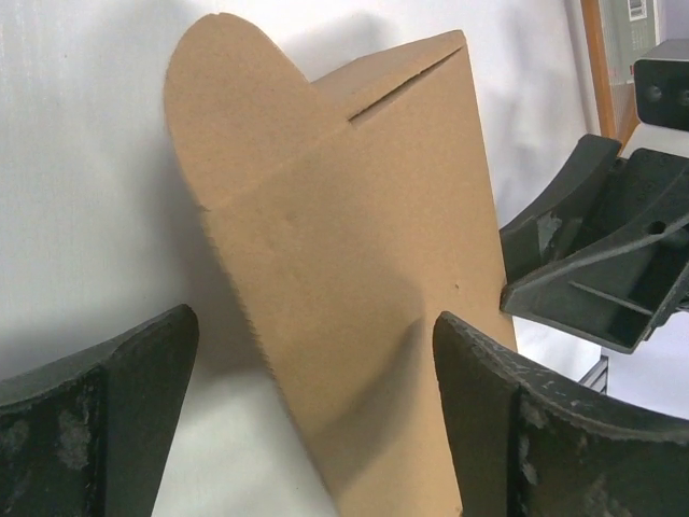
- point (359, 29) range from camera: 20.2 cm
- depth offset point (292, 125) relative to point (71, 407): 3.1 cm
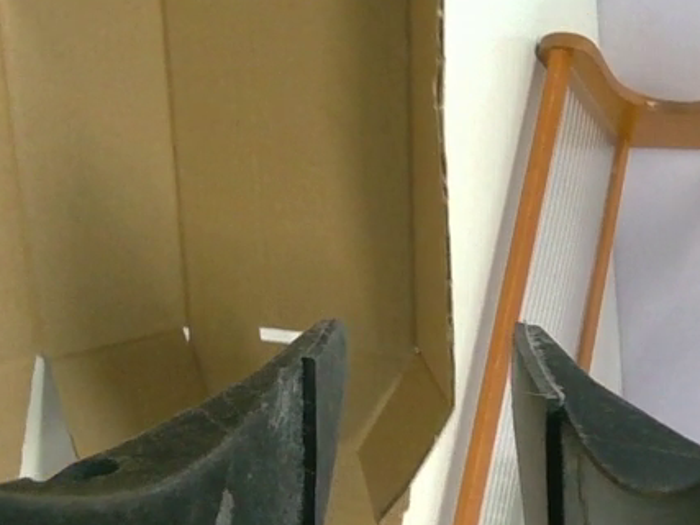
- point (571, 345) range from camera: 58.1 cm
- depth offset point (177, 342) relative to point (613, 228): -33.2 cm
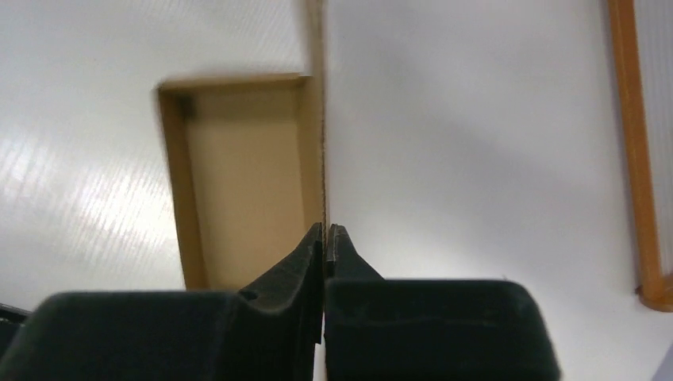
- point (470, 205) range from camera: 34.8 cm
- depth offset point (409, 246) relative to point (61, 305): 30.7 cm
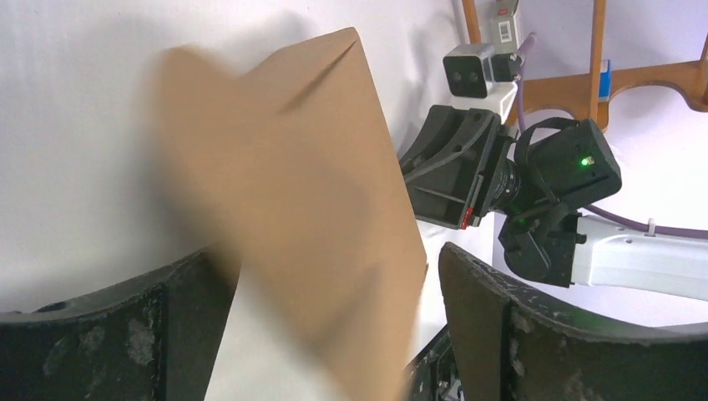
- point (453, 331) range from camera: 12.5 cm
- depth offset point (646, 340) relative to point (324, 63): -11.8 cm
